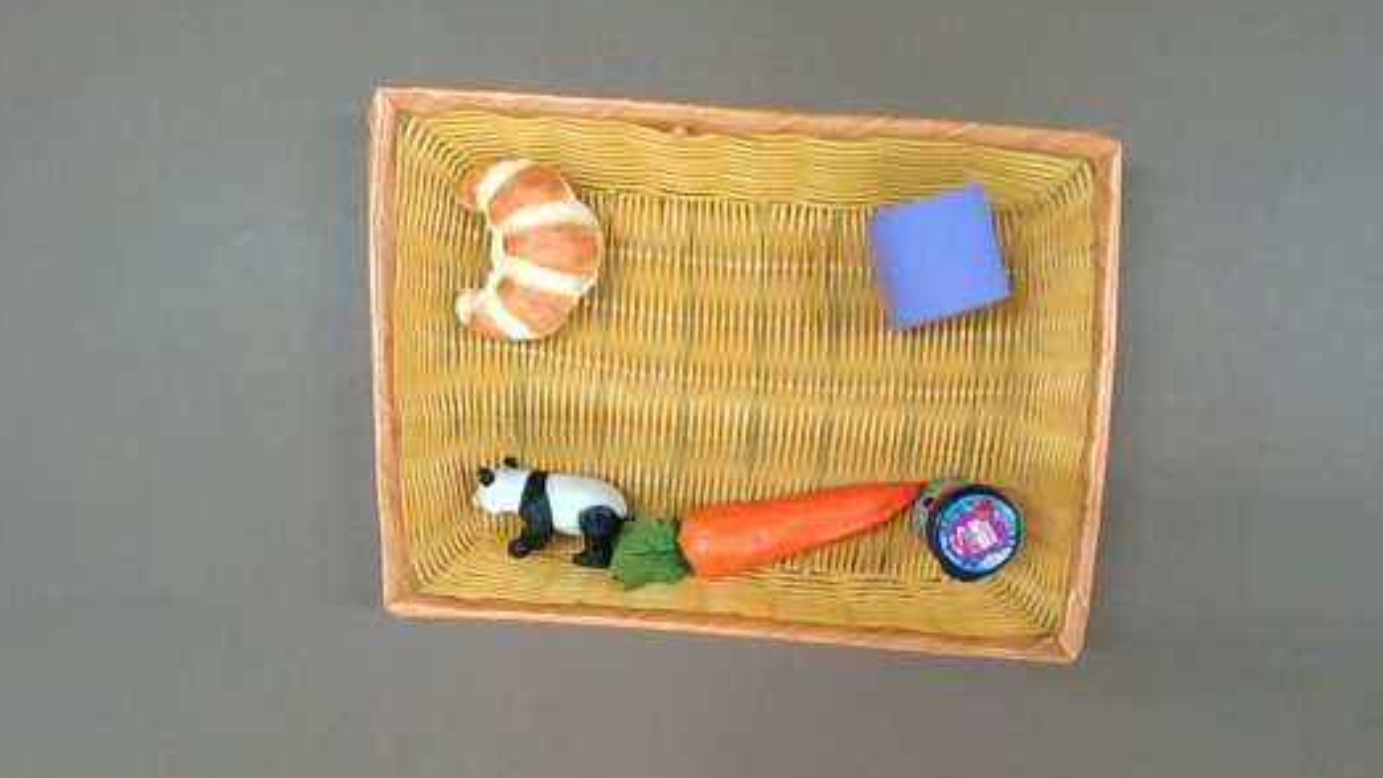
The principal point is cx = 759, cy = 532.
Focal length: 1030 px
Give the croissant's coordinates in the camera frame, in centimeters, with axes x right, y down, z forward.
(-11.4, -15.7, 55.4)

